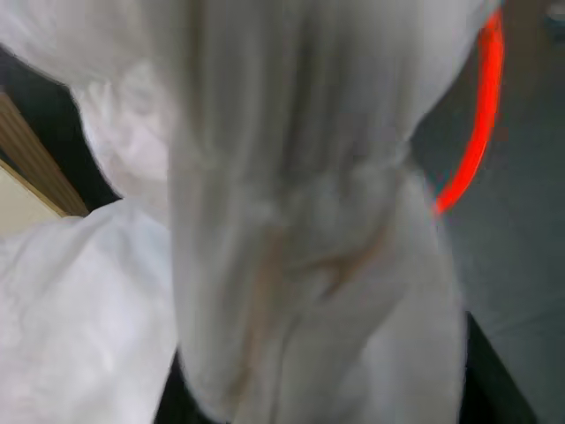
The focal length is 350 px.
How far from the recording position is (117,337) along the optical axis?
0.505 ft

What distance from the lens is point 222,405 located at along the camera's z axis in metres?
0.06

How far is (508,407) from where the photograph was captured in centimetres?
6.1

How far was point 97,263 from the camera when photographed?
0.589ft

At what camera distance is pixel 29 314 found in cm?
16.5

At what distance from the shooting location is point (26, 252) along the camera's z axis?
19.0cm

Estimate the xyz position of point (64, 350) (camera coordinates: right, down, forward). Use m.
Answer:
(-0.098, 0.063, 0.154)

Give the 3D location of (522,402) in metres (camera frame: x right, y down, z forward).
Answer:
(0.044, 0.035, 0.063)

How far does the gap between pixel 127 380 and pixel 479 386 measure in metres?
0.14

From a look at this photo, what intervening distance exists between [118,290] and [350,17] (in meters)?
0.15

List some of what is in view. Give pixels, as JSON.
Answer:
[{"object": "fabric", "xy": [291, 222]}]

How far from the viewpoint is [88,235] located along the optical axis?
19.4 cm

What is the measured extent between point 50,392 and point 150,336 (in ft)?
0.15

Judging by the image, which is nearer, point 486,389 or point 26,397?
point 486,389

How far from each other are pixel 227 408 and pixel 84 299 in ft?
0.45

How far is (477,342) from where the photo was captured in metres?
0.07
